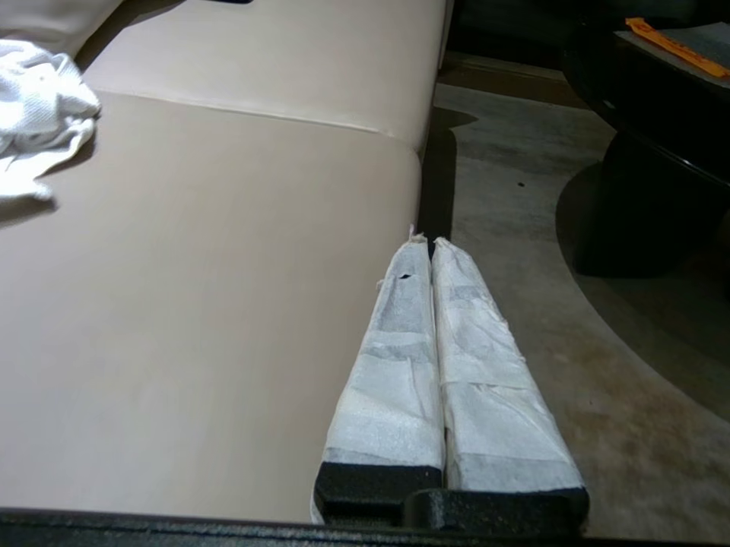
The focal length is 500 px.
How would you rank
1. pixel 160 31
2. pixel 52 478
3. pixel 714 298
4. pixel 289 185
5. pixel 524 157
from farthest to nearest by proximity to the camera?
pixel 524 157 → pixel 714 298 → pixel 160 31 → pixel 289 185 → pixel 52 478

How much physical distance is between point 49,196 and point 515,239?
99.3cm

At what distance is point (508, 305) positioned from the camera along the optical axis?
3.404ft

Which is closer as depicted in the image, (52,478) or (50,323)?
(52,478)

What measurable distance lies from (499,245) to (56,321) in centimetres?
98.8

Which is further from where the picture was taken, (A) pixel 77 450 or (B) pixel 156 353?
(B) pixel 156 353

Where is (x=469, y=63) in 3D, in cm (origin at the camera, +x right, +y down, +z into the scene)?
(42.5, -85.4, 199.7)

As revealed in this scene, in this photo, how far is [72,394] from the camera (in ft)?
1.060

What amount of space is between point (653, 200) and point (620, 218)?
70 millimetres

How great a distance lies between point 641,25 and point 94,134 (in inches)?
41.65

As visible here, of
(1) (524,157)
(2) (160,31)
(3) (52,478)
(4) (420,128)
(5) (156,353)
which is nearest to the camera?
(3) (52,478)

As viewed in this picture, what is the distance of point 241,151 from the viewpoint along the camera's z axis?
56.4 centimetres

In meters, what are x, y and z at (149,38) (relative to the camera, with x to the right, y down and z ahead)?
(-0.340, -0.372, 0.792)

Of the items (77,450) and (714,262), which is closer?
(77,450)

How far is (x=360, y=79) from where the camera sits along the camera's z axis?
0.744m

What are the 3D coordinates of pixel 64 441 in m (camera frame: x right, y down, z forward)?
(-0.181, 0.102, 0.300)

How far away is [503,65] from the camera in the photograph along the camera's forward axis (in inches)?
79.42

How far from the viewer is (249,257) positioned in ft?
1.411

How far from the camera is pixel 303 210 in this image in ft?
1.616

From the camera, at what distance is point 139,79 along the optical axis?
70.0 cm

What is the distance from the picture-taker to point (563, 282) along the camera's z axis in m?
1.106

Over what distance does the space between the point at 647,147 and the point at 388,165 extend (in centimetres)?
40.5

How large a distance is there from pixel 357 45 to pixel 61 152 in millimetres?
508
